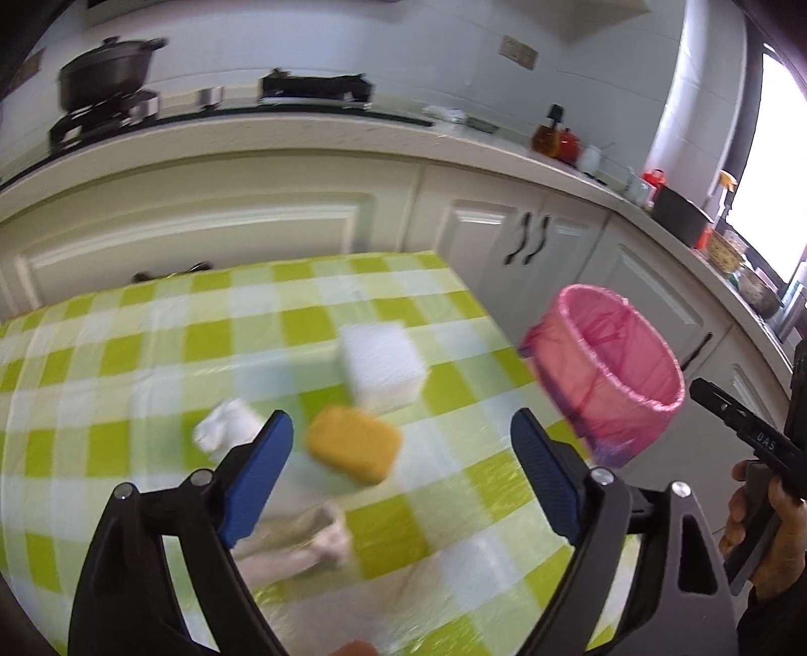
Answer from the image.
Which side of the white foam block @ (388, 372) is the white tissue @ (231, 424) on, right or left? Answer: left
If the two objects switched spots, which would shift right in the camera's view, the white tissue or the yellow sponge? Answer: the white tissue
